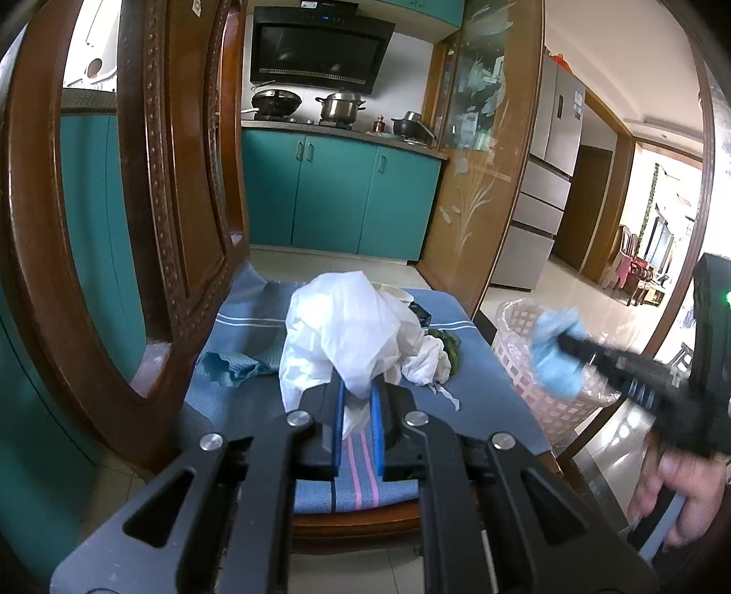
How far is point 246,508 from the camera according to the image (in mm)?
41

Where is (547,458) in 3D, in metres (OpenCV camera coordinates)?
(0.221, 0.194, 0.245)

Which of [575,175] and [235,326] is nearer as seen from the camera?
[235,326]

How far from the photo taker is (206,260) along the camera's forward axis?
0.275m

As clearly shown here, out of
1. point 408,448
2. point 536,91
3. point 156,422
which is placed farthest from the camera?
point 536,91

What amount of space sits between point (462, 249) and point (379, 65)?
54.76 inches

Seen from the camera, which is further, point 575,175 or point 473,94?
point 575,175

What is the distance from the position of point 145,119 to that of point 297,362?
0.204 metres

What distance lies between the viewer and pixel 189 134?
0.204m

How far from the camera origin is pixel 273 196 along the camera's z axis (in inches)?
59.55

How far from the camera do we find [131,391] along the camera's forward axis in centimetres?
12.1

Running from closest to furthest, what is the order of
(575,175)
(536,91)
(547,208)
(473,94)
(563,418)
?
(563,418) → (536,91) → (473,94) → (547,208) → (575,175)

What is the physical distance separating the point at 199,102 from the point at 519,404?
21.23 inches

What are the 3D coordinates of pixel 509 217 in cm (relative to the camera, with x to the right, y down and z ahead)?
(61.7, -33.6, 105.9)

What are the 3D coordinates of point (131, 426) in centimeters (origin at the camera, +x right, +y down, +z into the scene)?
(-14.2, 8.0, 11.4)

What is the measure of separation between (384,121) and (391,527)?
7.288ft

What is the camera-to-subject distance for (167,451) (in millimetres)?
150

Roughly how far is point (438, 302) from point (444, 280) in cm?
111.1

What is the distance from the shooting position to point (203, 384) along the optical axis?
0.276 meters

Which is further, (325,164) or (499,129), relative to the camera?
(325,164)

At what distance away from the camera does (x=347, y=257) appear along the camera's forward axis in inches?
71.68

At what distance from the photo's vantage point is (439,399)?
32.4 cm

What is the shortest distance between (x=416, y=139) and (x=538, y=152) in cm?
87.6
